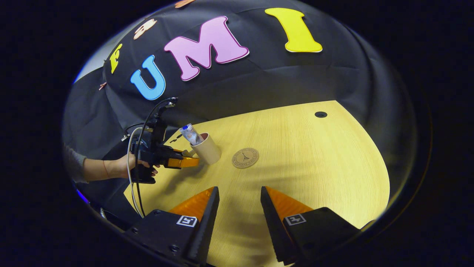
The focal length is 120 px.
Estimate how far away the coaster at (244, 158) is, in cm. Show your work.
True size ≈ 8.6 cm
Opposite edges: (232, 162), (258, 153)
Apparent size = sqrt((258 - 232)^2 + (162 - 153)^2) = 28 px
Depth = focal length * true size / apparent size = 120 * 8.6 / 28 = 36.9 cm
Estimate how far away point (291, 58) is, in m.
0.34
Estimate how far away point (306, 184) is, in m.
0.21
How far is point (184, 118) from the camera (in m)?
0.77
